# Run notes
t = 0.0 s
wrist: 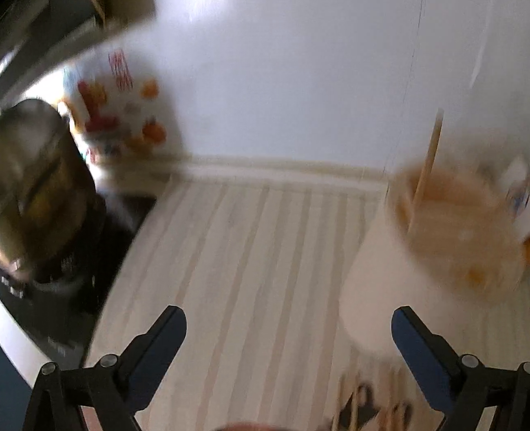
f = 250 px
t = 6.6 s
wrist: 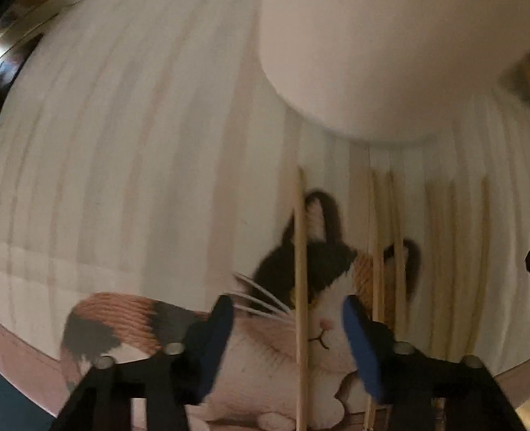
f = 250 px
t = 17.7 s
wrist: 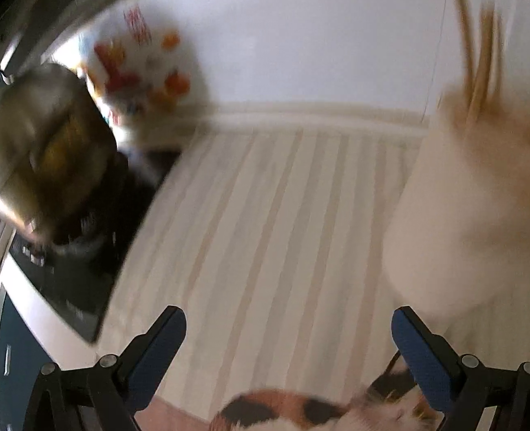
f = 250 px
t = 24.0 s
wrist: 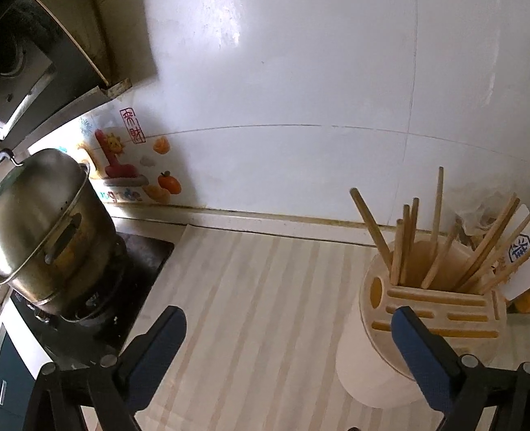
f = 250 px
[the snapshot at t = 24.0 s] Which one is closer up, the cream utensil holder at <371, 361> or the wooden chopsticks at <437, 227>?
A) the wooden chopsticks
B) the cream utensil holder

B

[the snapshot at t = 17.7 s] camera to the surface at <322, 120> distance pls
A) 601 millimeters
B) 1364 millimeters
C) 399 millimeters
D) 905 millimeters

C

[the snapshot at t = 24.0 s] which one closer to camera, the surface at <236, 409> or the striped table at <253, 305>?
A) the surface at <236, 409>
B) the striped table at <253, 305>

A

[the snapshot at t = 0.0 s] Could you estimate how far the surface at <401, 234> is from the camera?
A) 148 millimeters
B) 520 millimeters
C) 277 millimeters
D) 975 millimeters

A

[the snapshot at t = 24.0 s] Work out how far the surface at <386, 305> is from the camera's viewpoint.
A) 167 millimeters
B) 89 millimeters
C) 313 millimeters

A

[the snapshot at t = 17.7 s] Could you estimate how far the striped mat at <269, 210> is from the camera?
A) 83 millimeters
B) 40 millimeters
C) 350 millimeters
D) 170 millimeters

C

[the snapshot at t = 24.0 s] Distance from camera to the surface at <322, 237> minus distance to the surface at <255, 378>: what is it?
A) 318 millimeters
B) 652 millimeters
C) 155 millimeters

C

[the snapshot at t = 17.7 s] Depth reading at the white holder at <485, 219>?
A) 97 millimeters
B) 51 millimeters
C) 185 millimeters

A

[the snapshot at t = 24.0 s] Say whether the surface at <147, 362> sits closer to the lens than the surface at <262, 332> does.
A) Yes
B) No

A

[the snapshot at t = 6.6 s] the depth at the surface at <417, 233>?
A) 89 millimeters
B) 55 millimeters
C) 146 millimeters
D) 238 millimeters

C

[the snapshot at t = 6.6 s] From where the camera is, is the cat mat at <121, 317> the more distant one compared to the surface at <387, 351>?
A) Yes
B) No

A

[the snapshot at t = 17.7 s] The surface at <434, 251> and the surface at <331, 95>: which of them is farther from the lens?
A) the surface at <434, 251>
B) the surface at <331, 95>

B

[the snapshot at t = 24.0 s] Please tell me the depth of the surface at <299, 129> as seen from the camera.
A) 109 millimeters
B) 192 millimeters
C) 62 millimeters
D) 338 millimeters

D

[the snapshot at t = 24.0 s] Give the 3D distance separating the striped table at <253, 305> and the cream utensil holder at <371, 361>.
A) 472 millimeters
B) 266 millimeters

B

